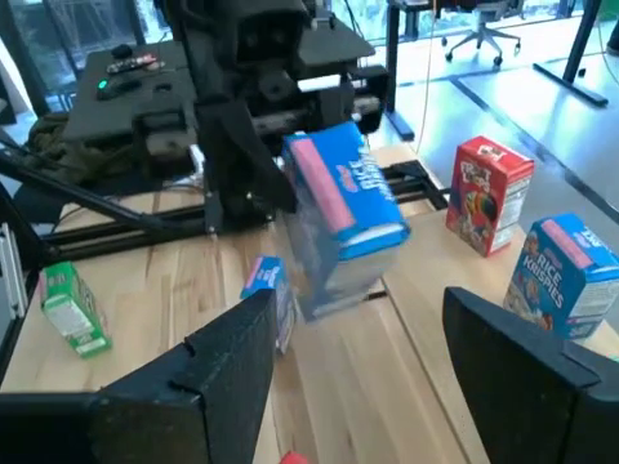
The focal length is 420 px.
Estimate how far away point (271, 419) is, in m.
0.519
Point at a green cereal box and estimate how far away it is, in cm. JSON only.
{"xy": [68, 303], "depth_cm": 52.8}
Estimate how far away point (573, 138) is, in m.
2.575
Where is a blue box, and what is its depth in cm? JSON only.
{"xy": [570, 277], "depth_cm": 32.9}
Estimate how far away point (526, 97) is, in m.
3.026
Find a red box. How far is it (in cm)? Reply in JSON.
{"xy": [493, 172], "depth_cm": 43.9}
